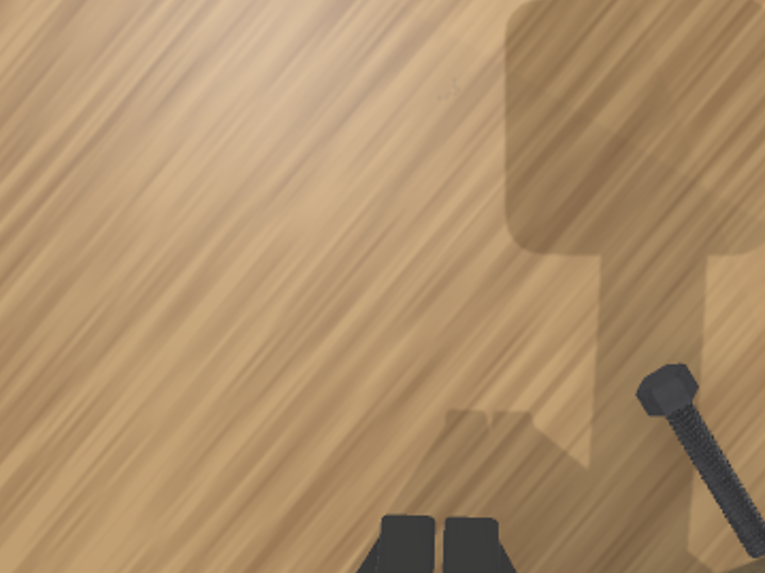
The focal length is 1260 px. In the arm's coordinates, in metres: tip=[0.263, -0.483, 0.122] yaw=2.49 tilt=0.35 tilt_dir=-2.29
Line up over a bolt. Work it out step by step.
Bolt: at (704, 452)
Going straight down, the gripper lands at: (434, 417)
Gap right in the picture ≈ 0.041 m
Gap up in the picture ≈ -0.003 m
Picture right, in the arm's axes = (cos(yaw), sin(yaw)) = (cos(2.49), sin(2.49)) = (-0.795, 0.606)
Picture up, in the arm's axes = (-sin(yaw), cos(yaw)) = (-0.606, -0.795)
Move = gap right × picture right + gap up × picture up = 0.041 × (-0.795, 0.606) + (-0.003) × (-0.606, -0.795) = (-0.031, 0.027) m
Goal = tip + move = (0.263, -0.483) + (-0.031, 0.027) = (0.232, -0.456) m
Distance to move = √((-0.031)² + 0.027²) = 0.041 m
Lined up before the move (within 0.02 m)? 0.041 ≥ 0.02, so no
